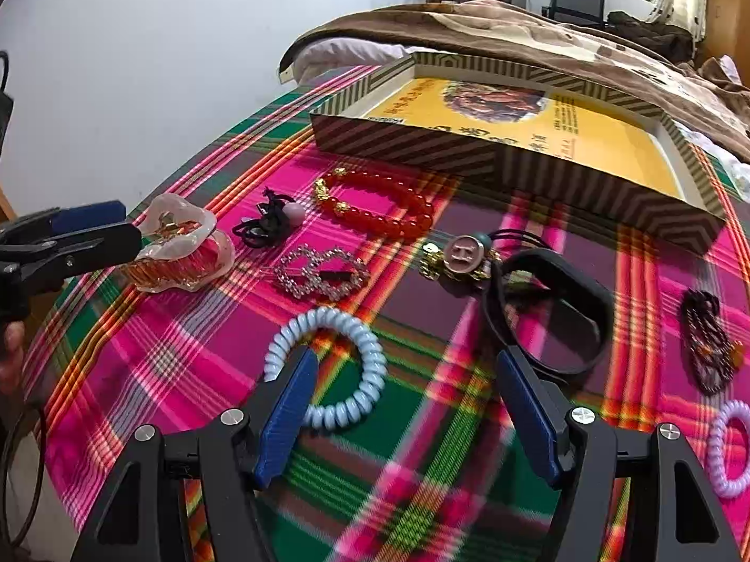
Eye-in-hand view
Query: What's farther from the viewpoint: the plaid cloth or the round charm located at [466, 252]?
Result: The round charm
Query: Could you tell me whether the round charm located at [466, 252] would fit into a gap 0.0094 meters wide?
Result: No
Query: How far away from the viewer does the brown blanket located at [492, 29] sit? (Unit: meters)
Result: 0.760 meters
